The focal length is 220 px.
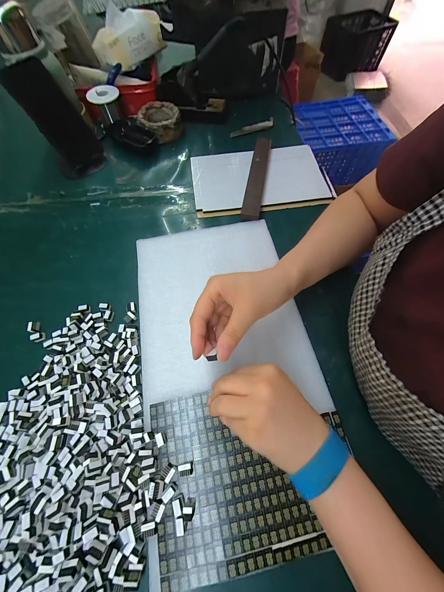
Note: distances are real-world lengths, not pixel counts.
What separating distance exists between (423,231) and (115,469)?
1.191 ft

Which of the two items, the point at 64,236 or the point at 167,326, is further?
the point at 64,236

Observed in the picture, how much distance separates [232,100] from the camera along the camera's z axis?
51.6cm

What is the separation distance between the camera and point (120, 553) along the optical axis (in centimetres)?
20.1

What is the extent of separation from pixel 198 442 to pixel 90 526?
0.367 ft

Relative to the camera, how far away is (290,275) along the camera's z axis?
23.9cm

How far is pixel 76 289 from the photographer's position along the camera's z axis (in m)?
0.331

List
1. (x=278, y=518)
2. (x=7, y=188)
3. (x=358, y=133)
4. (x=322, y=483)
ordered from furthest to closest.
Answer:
(x=358, y=133) > (x=7, y=188) > (x=278, y=518) > (x=322, y=483)

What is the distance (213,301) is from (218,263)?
12.8 cm

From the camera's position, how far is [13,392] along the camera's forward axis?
0.253m

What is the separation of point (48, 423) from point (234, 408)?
0.200m

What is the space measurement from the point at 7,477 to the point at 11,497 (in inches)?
0.70

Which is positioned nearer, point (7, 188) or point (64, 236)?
point (64, 236)

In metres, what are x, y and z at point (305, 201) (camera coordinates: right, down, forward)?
(0.146, -0.166, 0.392)

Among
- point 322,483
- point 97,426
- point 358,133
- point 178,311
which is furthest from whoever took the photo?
point 358,133

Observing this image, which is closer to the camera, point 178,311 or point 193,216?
point 178,311

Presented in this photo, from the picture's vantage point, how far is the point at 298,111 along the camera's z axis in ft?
3.494

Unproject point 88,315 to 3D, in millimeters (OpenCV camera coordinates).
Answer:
(-180, 27, 301)

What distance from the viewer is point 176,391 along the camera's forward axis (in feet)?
0.846

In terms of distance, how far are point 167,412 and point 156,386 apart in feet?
0.103

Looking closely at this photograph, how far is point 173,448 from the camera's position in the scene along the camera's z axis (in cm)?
23.1

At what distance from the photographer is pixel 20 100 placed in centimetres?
34.6

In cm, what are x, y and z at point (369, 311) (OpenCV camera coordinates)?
(14.3, 1.5, 21.6)
